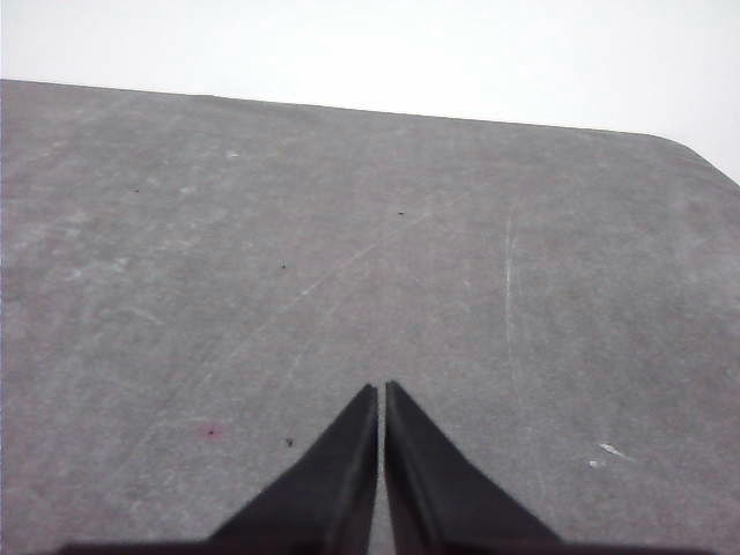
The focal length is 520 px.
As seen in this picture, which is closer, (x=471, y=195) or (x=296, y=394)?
(x=296, y=394)

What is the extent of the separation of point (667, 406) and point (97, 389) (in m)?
0.298

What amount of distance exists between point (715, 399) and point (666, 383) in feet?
0.083

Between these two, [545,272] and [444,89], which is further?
[444,89]

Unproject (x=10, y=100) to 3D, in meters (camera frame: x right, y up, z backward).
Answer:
(-0.429, 0.205, -0.608)

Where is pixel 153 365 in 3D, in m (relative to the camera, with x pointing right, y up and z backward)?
(-0.120, -0.048, -0.278)

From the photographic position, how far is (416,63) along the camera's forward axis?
65.1 cm

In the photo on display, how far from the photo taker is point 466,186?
51.1cm

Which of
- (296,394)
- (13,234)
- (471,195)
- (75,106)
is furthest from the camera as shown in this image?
(75,106)

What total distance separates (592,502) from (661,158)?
52.2 cm

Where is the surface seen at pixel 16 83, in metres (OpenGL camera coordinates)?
(-0.458, 0.243, -0.659)

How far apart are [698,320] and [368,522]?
33.4cm

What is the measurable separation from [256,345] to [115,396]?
74 mm

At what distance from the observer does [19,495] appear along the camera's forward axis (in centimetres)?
21.3

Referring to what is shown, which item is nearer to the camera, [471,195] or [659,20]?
[471,195]

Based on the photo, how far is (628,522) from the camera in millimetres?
226

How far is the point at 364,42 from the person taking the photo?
640mm

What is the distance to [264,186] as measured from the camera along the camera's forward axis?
0.473 metres

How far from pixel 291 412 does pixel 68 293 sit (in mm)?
170

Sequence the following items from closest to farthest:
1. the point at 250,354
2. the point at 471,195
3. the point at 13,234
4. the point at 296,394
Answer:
the point at 296,394 → the point at 250,354 → the point at 13,234 → the point at 471,195

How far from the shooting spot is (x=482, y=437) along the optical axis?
25.7 cm

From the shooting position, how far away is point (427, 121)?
2.193ft

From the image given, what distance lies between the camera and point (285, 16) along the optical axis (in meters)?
0.626
